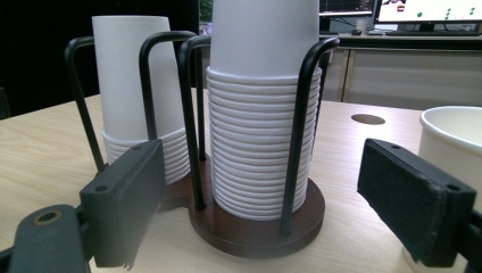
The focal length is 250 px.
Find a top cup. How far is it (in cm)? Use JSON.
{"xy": [265, 31], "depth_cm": 12.6}
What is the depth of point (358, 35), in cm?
132.6
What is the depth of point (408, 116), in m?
0.40
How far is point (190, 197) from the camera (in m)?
0.20
